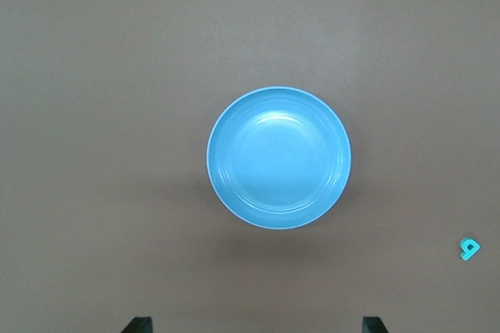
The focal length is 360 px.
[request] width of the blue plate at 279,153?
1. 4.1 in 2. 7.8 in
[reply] 2
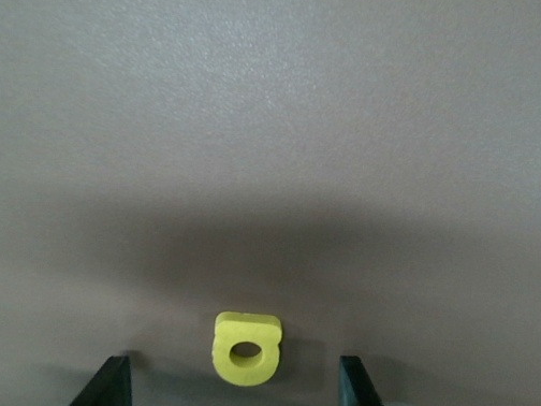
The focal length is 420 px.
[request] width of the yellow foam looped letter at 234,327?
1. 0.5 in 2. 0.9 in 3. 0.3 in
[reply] 2
